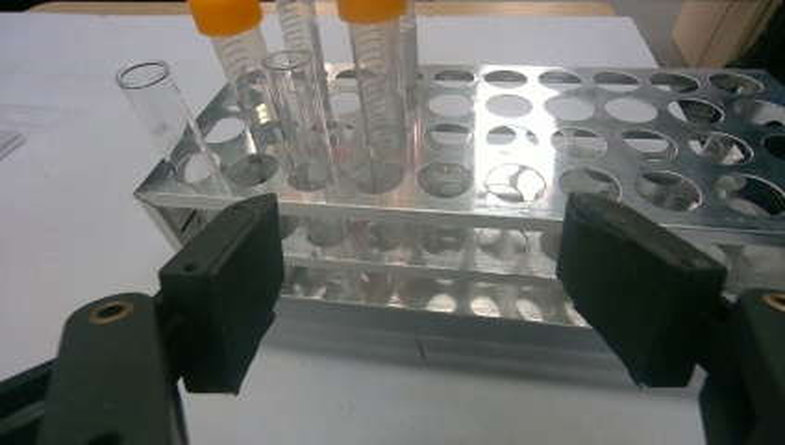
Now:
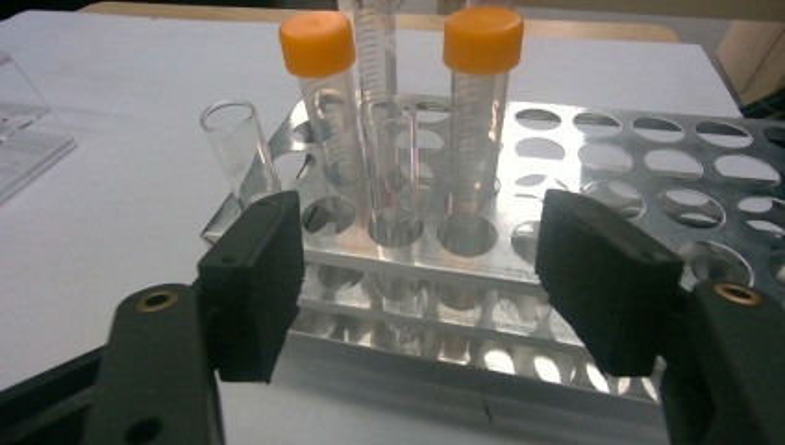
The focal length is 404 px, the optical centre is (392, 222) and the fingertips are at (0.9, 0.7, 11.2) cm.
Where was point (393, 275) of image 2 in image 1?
[324, 217]
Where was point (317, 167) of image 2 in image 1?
[245, 129]
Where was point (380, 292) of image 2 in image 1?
[314, 237]
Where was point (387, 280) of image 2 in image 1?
[315, 225]
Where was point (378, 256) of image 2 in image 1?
[303, 200]
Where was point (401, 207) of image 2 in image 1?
[320, 156]
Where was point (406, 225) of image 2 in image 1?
[325, 170]
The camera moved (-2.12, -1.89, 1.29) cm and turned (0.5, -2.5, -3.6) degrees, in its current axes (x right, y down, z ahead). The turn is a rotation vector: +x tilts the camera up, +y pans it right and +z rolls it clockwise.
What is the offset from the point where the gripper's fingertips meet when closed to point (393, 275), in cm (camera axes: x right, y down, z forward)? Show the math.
Match in image 1: (324, 217)
Lens distortion: small
Without the rotation = (324, 217) rotated by (-0.5, 2.5, 3.6) degrees = (342, 217)
Parallax in y = 217 - 275 = -58 px
Pixels from centre = 217 - 222 = -5 px
Depth = (focal length * move down - pixels from centre * move ahead) / parallax = (404 * (-1.89) - (-5) * 1.29) / (-58) = (-763.56 - (-6.45)) / (-58) = -757.11 / (-58) = 13.1 cm
Right of the camera = (x - centre x) * depth / focal length = (393 - 392) * 13.1 / 404 = 0.0 cm
Down from the camera = (y - centre y) * depth / focal length = (275 - 222) * 13.1 / 404 = 1.7 cm
From the fingertips = (right, down, depth) - fingertips = (0.0, 1.7, 13.1) - (0.9, 0.7, 11.2) = (-0.9, 1.0, 1.9) cm
Would the fingertips close on that exact spot? maybe
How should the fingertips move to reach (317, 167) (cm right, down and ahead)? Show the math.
Match in image 1: (245, 129)
Lens distortion: small
Without the rotation = (245, 129) rotated by (-0.5, 2.5, 3.6) degrees = (271, 126)
Parallax in x = 271 - 317 = -46 px
Pixels from centre = 271 - 392 = -121 px
Depth = (focal length * move right - pixels from centre * move ahead) / parallax = (404 * (-2.12) - (-121) * 1.29) / (-46) = (-856.48 - (-156.09)) / (-46) = -700.39 / (-46) = 15.2 cm
Right of the camera = (x - centre x) * depth / focal length = (317 - 392) * 15.2 / 404 = -2.8 cm
Down from the camera = (y - centre y) * depth / focal length = (167 - 222) * 15.2 / 404 = -2.1 cm
From the fingertips = (right, down, depth) - fingertips = (-2.8, -2.1, 15.2) - (0.9, 0.7, 11.2) = (-3.7, -2.8, 4.0) cm
Would the fingertips close on that exact spot? no
